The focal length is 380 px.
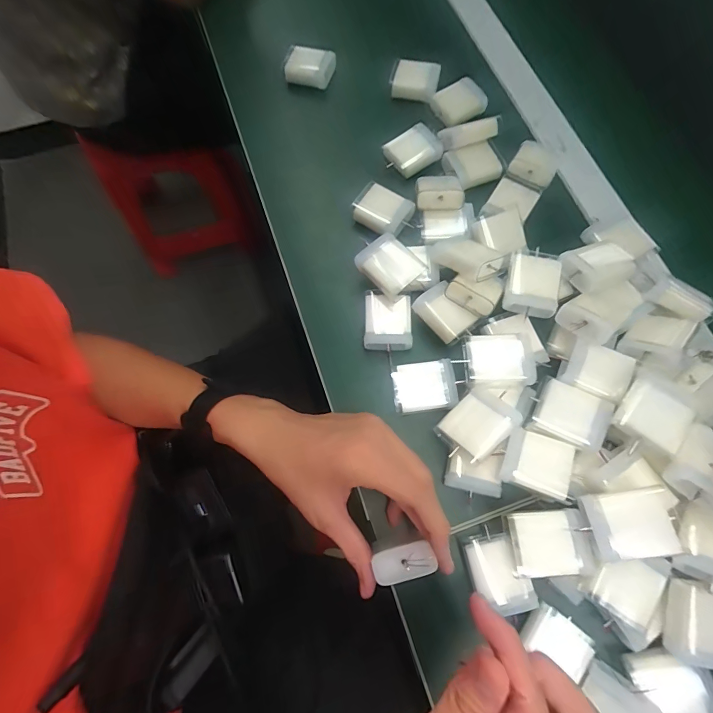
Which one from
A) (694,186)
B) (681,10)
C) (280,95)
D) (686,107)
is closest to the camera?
(280,95)

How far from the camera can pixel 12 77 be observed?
70.0 centimetres

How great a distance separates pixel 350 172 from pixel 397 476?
1.502 ft

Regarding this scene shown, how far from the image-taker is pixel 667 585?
0.832ft

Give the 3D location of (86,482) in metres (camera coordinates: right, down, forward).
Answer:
(-0.226, 0.106, 0.320)

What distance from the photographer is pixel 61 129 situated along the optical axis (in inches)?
51.62

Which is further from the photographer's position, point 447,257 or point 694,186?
point 694,186

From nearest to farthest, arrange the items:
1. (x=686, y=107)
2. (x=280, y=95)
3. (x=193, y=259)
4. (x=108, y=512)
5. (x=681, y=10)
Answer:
(x=108, y=512) < (x=280, y=95) < (x=681, y=10) < (x=686, y=107) < (x=193, y=259)

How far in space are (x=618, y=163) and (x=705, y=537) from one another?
2.629ft

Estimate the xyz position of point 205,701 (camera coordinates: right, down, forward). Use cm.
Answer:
(-14.4, 33.0, 36.5)

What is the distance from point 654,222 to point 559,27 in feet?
1.584

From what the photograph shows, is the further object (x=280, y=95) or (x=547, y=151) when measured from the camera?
(x=280, y=95)

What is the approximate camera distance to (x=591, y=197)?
1.201 feet

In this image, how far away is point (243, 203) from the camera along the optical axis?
108.9 centimetres

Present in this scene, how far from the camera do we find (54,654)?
0.799 ft

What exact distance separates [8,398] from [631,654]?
1.569ft

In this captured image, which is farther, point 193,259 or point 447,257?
point 193,259

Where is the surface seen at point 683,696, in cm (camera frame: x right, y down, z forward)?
(21.7, 22.6, 25.4)

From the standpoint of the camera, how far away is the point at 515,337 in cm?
31.0

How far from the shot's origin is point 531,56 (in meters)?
0.622

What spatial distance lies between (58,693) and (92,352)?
10.54 inches

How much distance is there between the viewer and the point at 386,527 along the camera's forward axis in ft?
0.996
